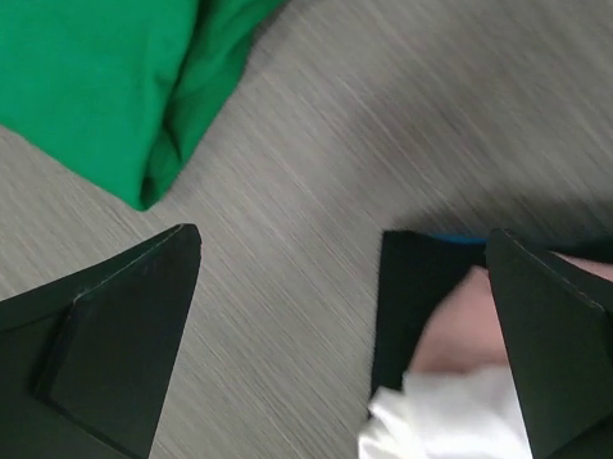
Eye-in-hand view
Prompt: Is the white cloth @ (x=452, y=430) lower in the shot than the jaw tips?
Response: Yes.

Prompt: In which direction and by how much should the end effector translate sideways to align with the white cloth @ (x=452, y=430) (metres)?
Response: Right: 0.042m.

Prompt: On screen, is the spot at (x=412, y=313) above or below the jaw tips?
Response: Below.

